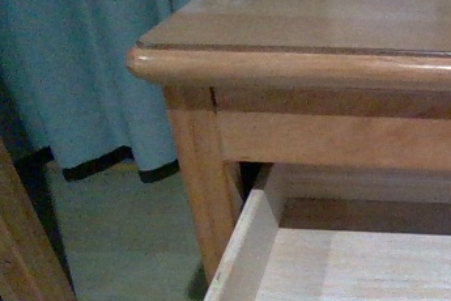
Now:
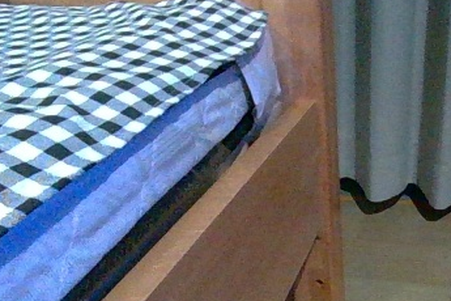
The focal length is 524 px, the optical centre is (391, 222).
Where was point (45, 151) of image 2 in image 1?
out of view
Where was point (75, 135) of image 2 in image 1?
out of view
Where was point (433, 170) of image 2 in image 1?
hidden
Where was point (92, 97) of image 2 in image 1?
out of view
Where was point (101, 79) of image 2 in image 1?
out of view
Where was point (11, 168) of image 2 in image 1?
out of view
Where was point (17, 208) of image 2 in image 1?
out of view
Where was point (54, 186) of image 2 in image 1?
out of view
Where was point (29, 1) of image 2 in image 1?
out of view
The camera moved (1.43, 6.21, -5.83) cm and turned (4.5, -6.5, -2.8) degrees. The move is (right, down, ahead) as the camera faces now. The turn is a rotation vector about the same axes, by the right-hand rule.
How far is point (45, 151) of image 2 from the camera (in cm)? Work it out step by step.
Match in image 1: out of view, so can't triangulate
Depth by eye ≈ 25.5 cm
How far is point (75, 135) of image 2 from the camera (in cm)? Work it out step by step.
Match in image 1: out of view, so can't triangulate
Depth by eye ≈ 27.3 cm
